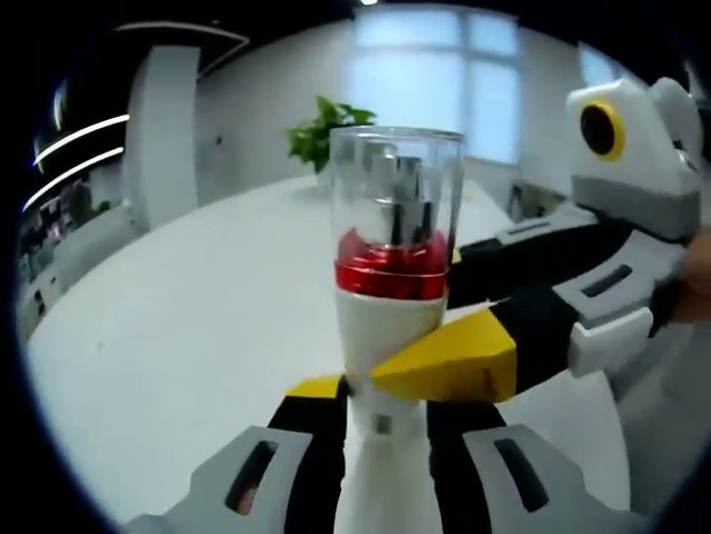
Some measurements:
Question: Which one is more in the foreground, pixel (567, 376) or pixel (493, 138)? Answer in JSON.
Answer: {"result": "pixel (567, 376)"}

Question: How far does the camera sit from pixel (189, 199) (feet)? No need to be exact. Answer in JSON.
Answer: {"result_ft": 6}

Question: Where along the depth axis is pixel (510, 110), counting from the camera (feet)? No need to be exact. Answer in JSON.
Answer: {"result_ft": 5}

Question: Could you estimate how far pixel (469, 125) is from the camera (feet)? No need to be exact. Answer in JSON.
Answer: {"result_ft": 5}

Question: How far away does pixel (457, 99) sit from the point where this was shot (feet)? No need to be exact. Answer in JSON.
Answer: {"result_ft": 5}

